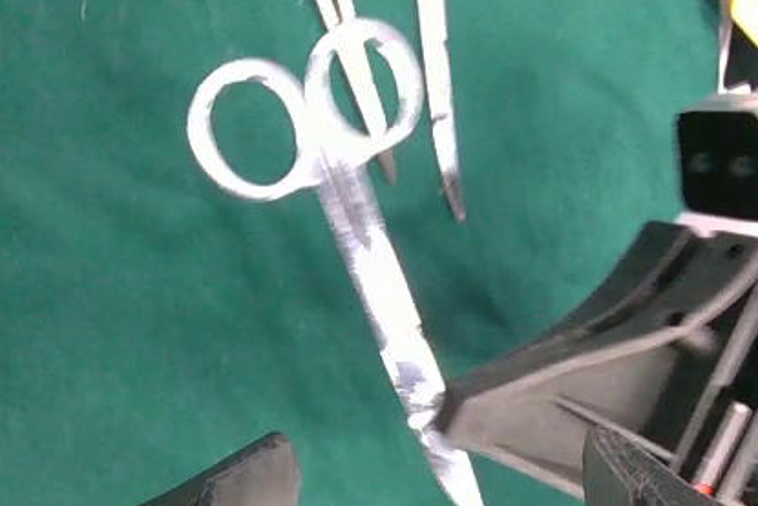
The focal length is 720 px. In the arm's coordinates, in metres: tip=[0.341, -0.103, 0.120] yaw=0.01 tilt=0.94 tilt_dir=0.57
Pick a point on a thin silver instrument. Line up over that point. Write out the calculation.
Thin silver instrument: at (333, 4)
Spot straight below the gripper: (180, 326)
Gap right in the image ~ 0.064 m
Gap up in the image ~ 0.086 m
Image right, in the arm's axes = (cos(yaw), sin(yaw)) = (cos(0.01), sin(0.01)) = (1.000, 0.010)
Image up, in the arm's axes = (-sin(yaw), cos(yaw)) = (-0.010, 1.000)
Move = gap right * image right + gap up * image up = 0.064 * (1.000, 0.010) + 0.086 * (-0.010, 1.000) = (0.063, 0.087) m
Goal = tip + move = (0.341, -0.103) + (0.063, 0.087) = (0.404, -0.016) m
Distance to move = sqrt(0.063**2 + 0.087**2) = 0.107 m
Lined up already (within 0.02 m)? 0.107 >= 0.02, so no
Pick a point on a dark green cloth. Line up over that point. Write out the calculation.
Dark green cloth: at (103, 320)
Spot straight below the gripper: (180, 326)
Gap right in the image ~ -0.021 m
Gap up in the image ~ 0.009 m
Image right, in the arm's axes = (cos(yaw), sin(yaw)) = (cos(0.01), sin(0.01)) = (1.000, 0.010)
Image up, in the arm's axes = (-sin(yaw), cos(yaw)) = (-0.010, 1.000)
Move = gap right * image right + gap up * image up = -0.021 * (1.000, 0.010) + 0.009 * (-0.010, 1.000) = (-0.021, 0.009) m
Goal = tip + move = (0.341, -0.103) + (-0.021, 0.009) = (0.320, -0.094) m
Distance to move = sqrt((-0.021)**2 + 0.009**2) = 0.023 m
Lined up already (within 0.02 m)? 0.023 >= 0.02, so no
